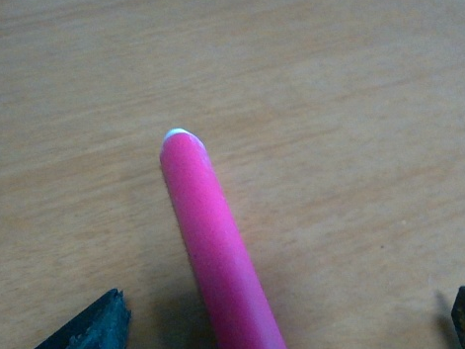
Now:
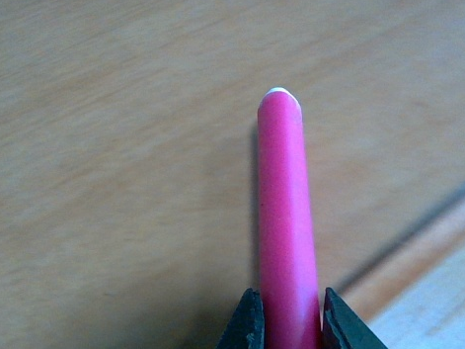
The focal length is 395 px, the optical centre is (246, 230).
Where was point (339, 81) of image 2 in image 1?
out of view
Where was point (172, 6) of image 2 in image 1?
[350, 50]
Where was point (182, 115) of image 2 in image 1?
[358, 196]
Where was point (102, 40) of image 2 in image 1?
[268, 75]
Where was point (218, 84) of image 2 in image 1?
[405, 165]
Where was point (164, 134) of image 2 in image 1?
[335, 218]
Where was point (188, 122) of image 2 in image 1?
[365, 208]
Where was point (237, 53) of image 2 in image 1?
[428, 128]
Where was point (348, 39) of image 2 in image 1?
out of view
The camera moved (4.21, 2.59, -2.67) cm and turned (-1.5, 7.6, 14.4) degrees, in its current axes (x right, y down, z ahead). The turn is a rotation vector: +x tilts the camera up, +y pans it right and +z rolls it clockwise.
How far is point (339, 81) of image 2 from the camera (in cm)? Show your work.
Match in image 1: out of view, so can't triangulate
Depth ≈ 17.0 cm
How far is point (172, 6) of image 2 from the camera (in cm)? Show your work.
Match in image 1: (350, 50)
Lens distortion: small
Without the rotation = (350, 50) rotated by (1.5, -7.6, -14.4) degrees = (249, 27)
Parallax in x = 249 − 172 = 77 px
Pixels from centre = 249 − 246 = 3 px
Depth = (focal length × move right − pixels from centre × move ahead) ÷ parallax = (395 × 4.21 − 3 × (-2.67)) ÷ 77 = (1662.95 − (-8.01)) ÷ 77 = 1670.96 ÷ 77 = 21.7 cm
